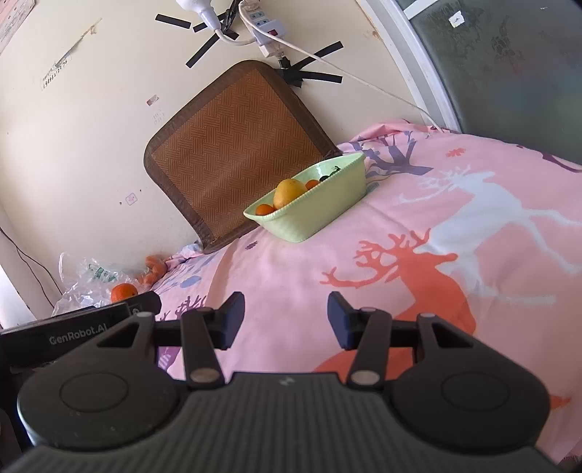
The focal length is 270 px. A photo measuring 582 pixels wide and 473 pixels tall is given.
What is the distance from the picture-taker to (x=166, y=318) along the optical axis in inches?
14.66

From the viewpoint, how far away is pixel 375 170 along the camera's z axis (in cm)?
42.2

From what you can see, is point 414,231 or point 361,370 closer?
point 361,370

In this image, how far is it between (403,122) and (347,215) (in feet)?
1.216

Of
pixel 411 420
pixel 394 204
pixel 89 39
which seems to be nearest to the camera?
pixel 411 420

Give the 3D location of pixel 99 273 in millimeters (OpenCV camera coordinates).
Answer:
(-490, 108, 599)

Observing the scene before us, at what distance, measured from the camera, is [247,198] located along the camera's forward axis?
0.624 m

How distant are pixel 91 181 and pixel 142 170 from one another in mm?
183

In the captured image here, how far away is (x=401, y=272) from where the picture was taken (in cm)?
19.9

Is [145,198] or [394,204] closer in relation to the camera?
[394,204]

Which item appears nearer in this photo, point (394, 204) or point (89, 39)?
point (394, 204)

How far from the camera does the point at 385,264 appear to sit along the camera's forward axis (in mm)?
219

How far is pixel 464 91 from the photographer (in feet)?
1.262

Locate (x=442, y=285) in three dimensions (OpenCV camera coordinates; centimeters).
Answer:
(11.0, 3.6, 16.3)

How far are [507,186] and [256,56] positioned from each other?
56.1cm

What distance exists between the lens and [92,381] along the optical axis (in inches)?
1.77

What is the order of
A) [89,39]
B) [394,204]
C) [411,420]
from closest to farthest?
[411,420] < [394,204] < [89,39]

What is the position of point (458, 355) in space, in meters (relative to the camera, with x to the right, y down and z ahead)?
(0.047, 0.033, 0.057)

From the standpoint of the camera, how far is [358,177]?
35.0cm

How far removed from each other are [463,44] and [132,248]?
0.910 metres

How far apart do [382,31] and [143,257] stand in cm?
86.2

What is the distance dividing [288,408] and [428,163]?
14.80 inches

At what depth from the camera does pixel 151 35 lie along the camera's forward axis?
486 mm
